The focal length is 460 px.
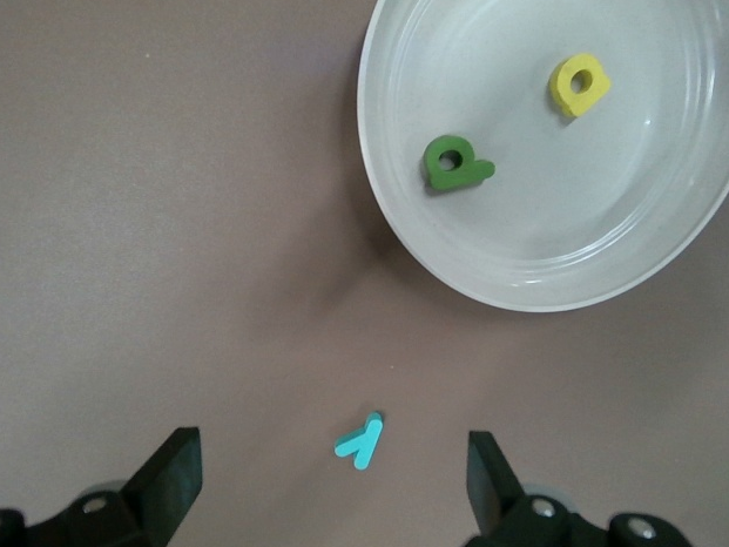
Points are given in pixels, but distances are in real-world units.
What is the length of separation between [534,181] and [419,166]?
2.46 inches

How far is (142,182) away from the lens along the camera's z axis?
216 millimetres

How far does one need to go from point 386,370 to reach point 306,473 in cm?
8.2

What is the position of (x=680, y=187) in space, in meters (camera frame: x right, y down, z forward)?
(0.167, -0.046, 0.237)

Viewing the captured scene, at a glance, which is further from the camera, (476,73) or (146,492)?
(476,73)

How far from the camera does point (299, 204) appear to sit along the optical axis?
8.97 inches

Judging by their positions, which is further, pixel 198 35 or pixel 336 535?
pixel 336 535

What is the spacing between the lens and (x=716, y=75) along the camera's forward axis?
0.222m

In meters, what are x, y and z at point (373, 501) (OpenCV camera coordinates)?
(0.006, 0.145, 0.285)

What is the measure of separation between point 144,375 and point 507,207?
21.2 centimetres

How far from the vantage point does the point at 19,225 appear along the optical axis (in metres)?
0.214

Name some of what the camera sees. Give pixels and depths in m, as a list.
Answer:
- beige plate (518, 274): 0.240 m

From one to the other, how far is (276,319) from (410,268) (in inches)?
3.02

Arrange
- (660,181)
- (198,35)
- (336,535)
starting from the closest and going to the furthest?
(198,35), (660,181), (336,535)

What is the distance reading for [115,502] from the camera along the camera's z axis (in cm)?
10.7

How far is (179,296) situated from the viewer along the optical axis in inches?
9.18

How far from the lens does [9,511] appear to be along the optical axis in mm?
111

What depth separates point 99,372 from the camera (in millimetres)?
239
